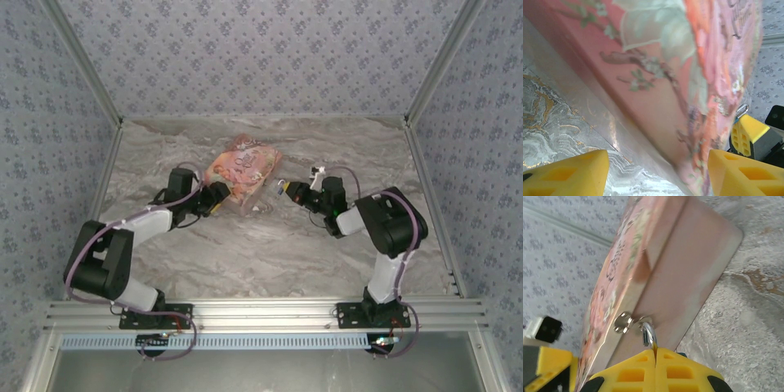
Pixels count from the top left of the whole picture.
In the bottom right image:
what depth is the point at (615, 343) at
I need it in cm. roughly 15.7 centimeters
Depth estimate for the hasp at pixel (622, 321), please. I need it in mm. roughly 148 millimeters
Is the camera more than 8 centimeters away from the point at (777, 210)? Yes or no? yes
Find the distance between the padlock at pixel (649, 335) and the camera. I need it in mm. roughly 99 millimeters
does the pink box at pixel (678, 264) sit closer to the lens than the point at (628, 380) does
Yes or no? no
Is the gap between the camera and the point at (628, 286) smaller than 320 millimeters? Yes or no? yes
